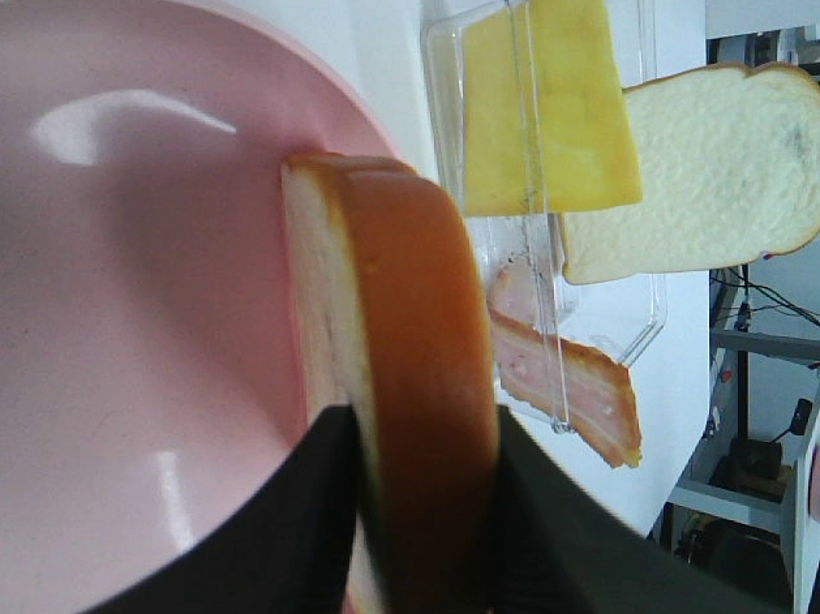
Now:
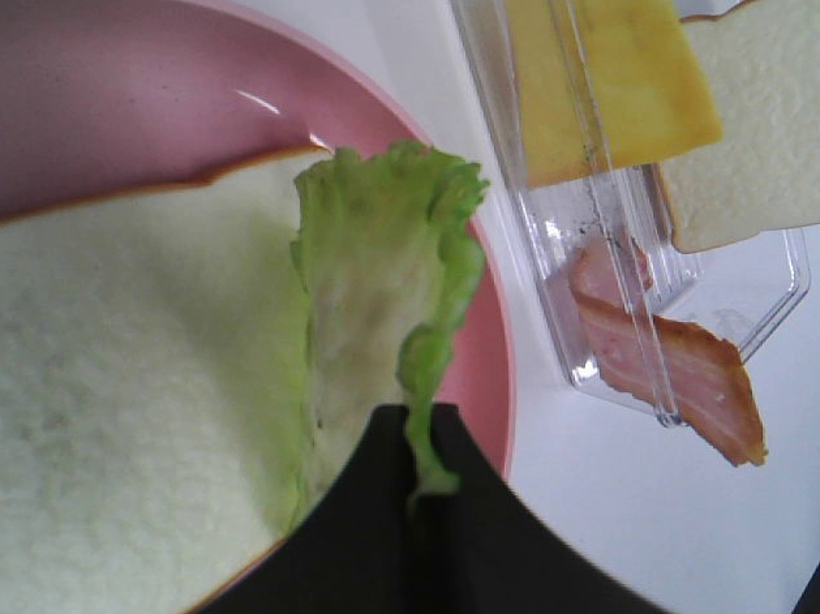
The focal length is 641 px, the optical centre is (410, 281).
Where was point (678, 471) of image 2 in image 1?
hidden
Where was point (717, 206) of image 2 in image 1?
[604, 248]
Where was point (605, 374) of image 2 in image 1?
[507, 385]
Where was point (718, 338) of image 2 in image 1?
[615, 362]
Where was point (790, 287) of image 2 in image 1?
[650, 321]
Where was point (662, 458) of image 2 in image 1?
hidden
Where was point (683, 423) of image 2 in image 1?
[572, 430]
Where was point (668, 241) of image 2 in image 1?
[559, 273]
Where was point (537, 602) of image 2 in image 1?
on the gripper
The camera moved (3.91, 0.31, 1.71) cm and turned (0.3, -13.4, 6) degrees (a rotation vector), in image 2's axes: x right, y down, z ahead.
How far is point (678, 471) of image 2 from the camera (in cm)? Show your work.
Match in image 1: hidden, so can't triangulate
Depth ~ 33.7 cm
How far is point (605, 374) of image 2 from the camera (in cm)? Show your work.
Match in image 1: (507, 385)
Lens distortion: small
Corrected for the turn = (507, 385) rotated by (-0.3, 13.4, -6) degrees = (681, 376)
Disparity in x = 681 - 605 = 76 px
Pixels from centre = 681 - 410 = 271 px
Depth = (focal length * move right - pixels from centre * move ahead) / disparity = (641 * 3.91 - 271 * 1.71) / 76 = (2506.31 - 463.41) / 76 = 2042.9 / 76 = 26.9 cm
